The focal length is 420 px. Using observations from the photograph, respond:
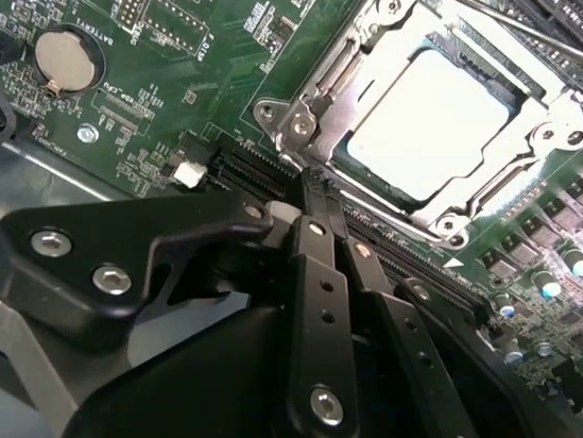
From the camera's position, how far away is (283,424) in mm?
60

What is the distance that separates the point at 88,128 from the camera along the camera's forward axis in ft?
0.513

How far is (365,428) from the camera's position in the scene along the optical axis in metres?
0.070

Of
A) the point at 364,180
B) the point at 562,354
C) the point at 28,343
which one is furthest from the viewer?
the point at 562,354

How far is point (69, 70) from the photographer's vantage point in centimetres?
14.1

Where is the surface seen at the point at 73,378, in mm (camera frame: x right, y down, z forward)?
(-33, 24, 63)

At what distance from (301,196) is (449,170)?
55mm

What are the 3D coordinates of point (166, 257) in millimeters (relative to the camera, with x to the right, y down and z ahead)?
(-26, 8, 87)

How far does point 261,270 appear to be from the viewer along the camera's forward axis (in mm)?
112

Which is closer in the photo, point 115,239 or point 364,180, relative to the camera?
point 115,239

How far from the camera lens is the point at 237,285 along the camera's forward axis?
11.0cm

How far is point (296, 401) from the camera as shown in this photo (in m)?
0.061

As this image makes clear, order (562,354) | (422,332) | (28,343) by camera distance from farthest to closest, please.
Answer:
1. (562,354)
2. (422,332)
3. (28,343)

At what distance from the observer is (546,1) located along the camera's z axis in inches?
4.91

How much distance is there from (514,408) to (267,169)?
0.361 feet

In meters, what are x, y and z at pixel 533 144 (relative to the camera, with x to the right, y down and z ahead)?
(0.083, -0.026, 0.146)

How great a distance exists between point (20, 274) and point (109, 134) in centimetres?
10.8

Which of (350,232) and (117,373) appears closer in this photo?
(117,373)

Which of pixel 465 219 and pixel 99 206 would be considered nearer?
pixel 99 206

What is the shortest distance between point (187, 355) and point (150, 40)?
11.3 centimetres

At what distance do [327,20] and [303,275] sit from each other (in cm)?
8.7

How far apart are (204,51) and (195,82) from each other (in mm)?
11

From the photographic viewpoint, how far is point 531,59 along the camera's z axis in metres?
0.135
